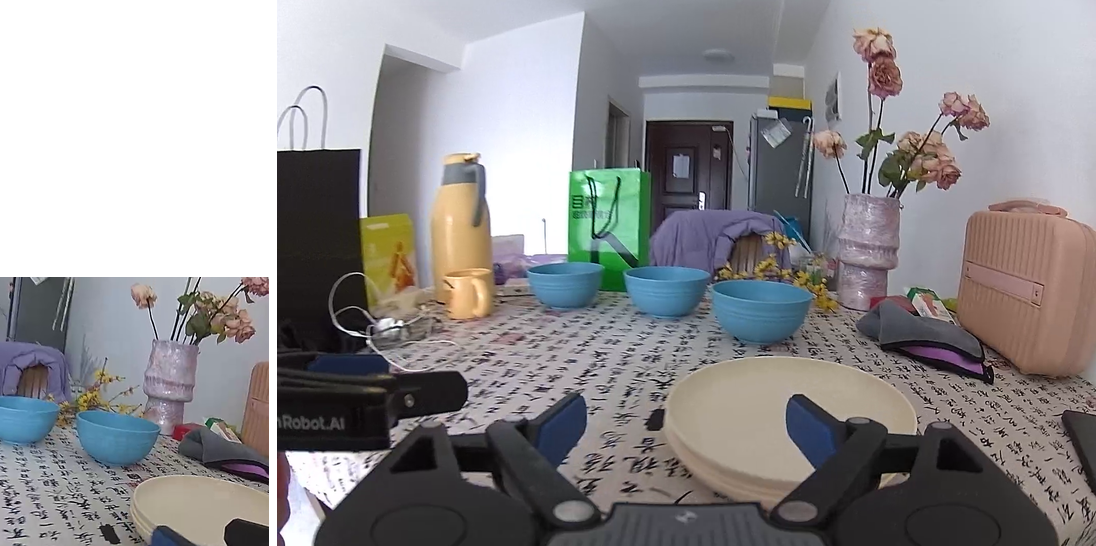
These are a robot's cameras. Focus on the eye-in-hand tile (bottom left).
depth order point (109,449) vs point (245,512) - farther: point (109,449)
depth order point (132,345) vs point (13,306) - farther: point (13,306)
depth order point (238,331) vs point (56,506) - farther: point (238,331)
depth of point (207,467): 0.67 m
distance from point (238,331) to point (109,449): 0.45 m
